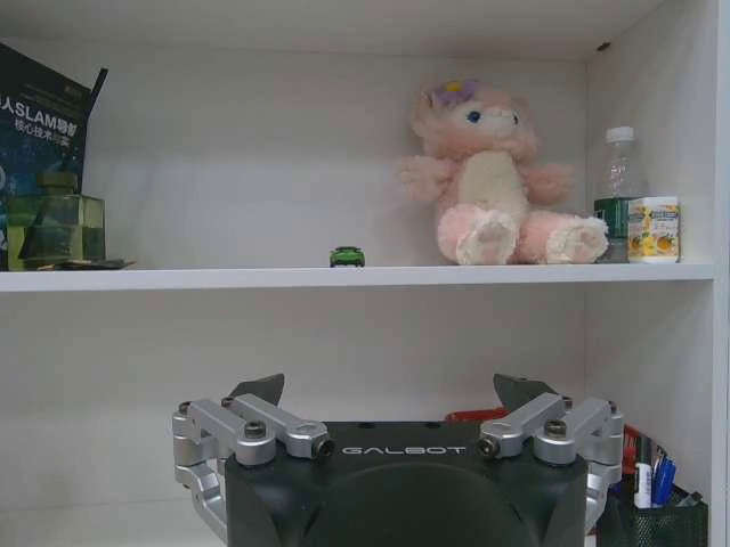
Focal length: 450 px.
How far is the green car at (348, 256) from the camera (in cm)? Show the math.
True span ≈ 3.9 cm
Edge pixels: (330, 256), (364, 256)
Apparent span = 364 − 330 = 34 px
Distance from the camera = focal length × true span / apparent span = 450 × 3.9 / 34 = 51.6 cm
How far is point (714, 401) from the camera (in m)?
0.495
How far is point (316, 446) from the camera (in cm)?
12.4
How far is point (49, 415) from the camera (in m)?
0.646
